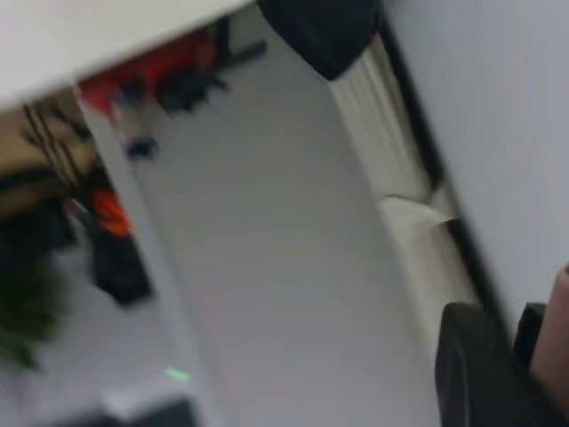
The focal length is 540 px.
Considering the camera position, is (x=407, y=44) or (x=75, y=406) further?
(x=75, y=406)

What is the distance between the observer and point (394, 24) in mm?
1052

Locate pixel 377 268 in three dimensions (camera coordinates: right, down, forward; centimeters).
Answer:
(21.9, 12.2, 137.4)

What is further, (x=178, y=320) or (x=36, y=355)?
(x=36, y=355)

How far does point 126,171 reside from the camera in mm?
1375

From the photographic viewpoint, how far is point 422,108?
1093mm

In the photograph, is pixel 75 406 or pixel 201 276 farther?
pixel 75 406

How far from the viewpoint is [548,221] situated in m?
0.756

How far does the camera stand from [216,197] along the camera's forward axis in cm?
137.7

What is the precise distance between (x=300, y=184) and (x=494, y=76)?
701 millimetres

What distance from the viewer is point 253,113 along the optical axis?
1.385 meters

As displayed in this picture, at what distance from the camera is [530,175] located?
75.4cm

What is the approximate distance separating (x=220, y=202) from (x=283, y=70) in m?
0.371

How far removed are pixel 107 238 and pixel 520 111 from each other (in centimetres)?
224.6

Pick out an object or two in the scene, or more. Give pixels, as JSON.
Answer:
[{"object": "pink spoon", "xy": [558, 325]}]

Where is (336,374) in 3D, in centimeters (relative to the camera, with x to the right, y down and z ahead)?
(11.5, 38.5, 136.3)

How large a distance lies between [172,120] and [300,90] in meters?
0.333

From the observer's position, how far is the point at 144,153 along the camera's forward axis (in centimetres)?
136.9
